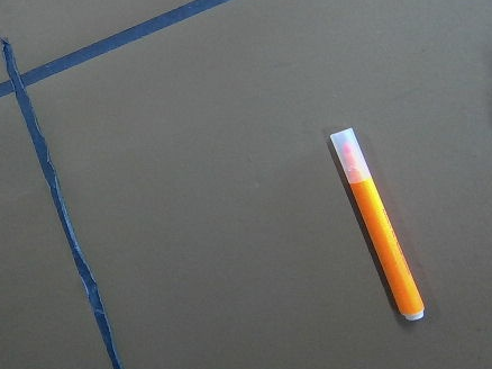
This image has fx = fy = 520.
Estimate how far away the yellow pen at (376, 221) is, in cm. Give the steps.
Physical size: about 13.3 cm
Endpoints: (340, 132), (416, 319)
Size in pixels = sqrt((416 - 340)^2 + (319 - 132)^2) = 202 px
Distance = focal length * physical size / size in pixels = 520 * 13.3 / 202 = 34.2 cm
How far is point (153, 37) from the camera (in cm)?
38.9
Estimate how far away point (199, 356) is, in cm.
37.1
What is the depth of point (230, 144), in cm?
37.7
